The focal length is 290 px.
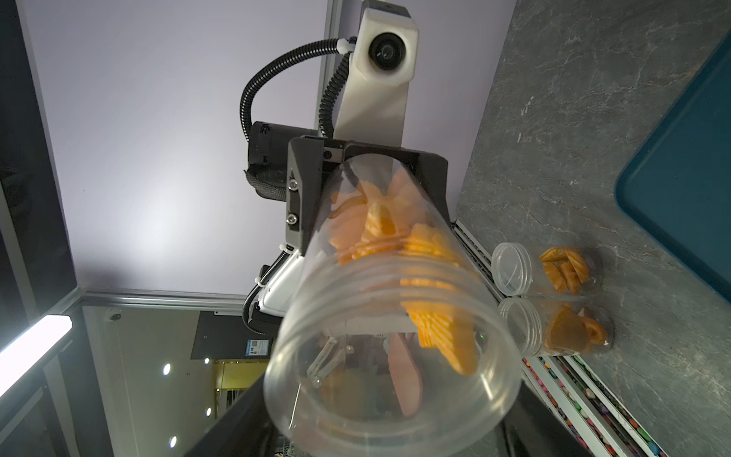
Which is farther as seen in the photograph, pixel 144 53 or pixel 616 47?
pixel 144 53

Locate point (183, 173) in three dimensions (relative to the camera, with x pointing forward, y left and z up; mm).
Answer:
(693, 415, 119)

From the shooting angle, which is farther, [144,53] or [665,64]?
[144,53]

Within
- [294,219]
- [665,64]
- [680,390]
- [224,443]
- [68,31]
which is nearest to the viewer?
[224,443]

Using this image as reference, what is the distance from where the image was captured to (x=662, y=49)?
305 mm

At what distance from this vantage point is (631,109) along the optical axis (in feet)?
1.098

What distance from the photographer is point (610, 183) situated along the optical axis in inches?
14.02

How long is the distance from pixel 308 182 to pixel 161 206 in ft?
2.369

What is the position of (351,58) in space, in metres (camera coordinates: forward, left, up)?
(0.169, 0.008, 0.094)

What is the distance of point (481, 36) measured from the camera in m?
0.621

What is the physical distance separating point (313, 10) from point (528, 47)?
1.434ft

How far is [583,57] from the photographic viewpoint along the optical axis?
0.408 metres

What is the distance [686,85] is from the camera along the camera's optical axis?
28.2cm

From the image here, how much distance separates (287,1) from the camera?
1.911ft

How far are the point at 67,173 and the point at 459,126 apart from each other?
0.885 meters

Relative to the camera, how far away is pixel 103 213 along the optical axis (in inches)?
27.88

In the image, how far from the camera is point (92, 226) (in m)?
0.717

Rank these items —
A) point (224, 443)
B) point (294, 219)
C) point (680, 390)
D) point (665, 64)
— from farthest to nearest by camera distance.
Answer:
point (665, 64), point (680, 390), point (294, 219), point (224, 443)

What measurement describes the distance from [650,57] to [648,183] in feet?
0.475

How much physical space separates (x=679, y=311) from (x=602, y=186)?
0.522 feet

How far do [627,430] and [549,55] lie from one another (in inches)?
20.77

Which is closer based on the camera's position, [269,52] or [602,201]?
[602,201]

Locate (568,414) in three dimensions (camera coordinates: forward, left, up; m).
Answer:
(0.394, -0.286, -0.244)
